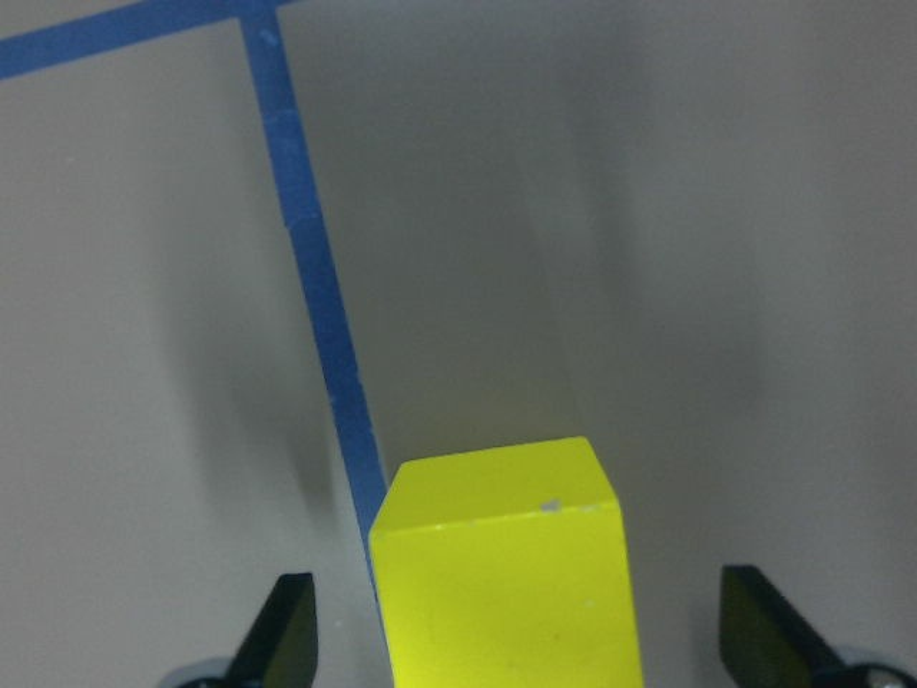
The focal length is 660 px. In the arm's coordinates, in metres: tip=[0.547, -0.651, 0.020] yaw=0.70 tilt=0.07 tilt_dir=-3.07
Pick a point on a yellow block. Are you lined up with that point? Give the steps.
Yellow block: at (500, 575)
Where the gripper would land: (513, 584)
Gap right in the image ≈ -0.003 m
Gap up in the image ≈ 0.013 m
Image right, in the arm's axes = (cos(yaw), sin(yaw)) = (cos(0.70), sin(0.70)) = (0.765, 0.644)
Image up, in the arm's axes = (-sin(yaw), cos(yaw)) = (-0.644, 0.765)
Move = gap right × image right + gap up × image up = -0.003 × (0.765, 0.644) + 0.013 × (-0.644, 0.765) = (-0.011, 0.008) m
Target = tip + move = (0.547, -0.651) + (-0.011, 0.008) = (0.536, -0.643) m
Distance to move = √((-0.011)² + 0.008²) = 0.014 m
Lined up (within 0.02 m)? 0.014 < 0.02, so yes
